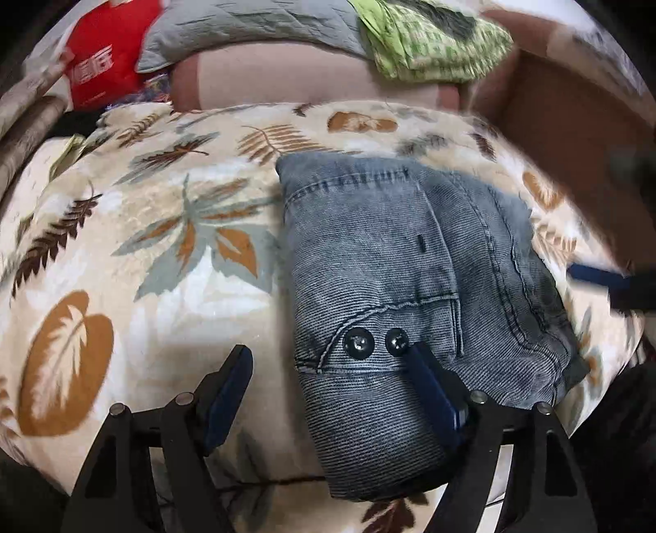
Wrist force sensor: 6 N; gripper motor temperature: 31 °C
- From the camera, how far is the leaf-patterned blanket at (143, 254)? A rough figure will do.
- Around 17 centimetres.
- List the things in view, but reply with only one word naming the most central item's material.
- Denim
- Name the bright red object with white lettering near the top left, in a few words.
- A red bag or cushion
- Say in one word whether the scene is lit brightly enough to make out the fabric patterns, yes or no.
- Yes
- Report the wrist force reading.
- The wrist force sensor reads 6 N.
